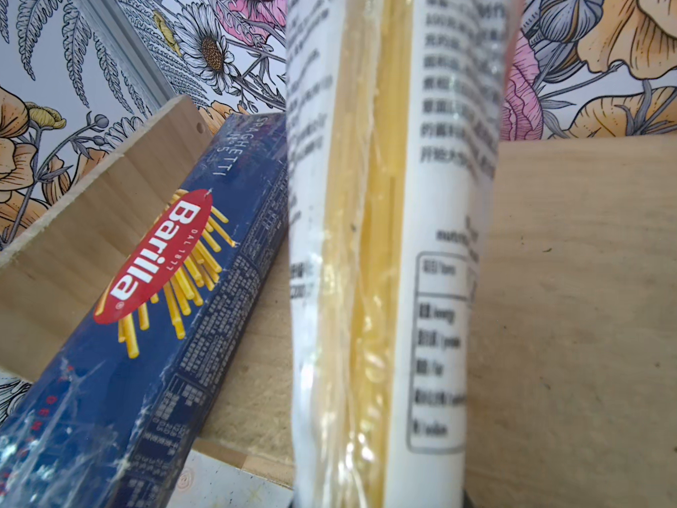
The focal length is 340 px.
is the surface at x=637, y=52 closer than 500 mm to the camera yep
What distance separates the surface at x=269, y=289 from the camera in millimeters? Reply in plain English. 196 mm.
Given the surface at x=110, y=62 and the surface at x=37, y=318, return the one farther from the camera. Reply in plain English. Looks like the surface at x=110, y=62.
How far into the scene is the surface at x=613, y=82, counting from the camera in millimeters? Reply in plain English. Maybe 300 mm.
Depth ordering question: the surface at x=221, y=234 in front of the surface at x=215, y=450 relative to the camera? nope
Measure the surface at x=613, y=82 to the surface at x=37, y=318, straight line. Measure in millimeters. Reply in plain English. About 478 mm apart.
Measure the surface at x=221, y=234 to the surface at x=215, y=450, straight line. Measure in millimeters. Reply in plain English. Close to 95 mm.
